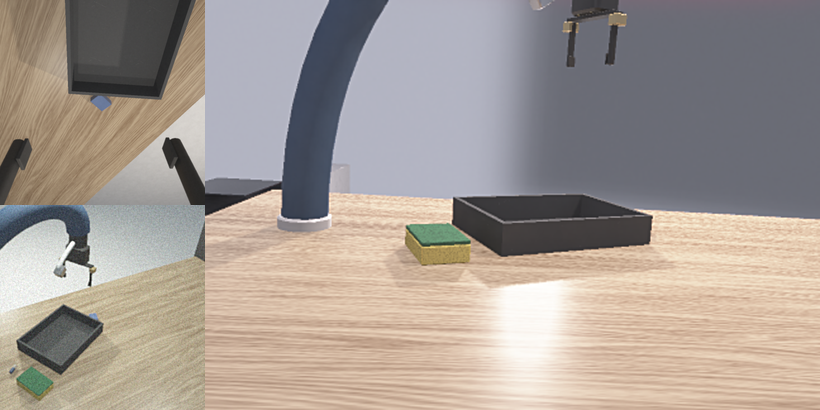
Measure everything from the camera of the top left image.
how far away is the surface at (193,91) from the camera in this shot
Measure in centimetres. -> About 46.0 cm
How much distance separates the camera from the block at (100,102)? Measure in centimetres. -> About 45.2 cm
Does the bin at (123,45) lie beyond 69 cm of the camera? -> Nope
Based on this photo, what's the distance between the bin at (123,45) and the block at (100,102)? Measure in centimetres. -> About 15.5 cm
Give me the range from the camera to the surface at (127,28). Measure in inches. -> About 14.3 in
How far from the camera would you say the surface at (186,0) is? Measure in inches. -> About 12.1 in
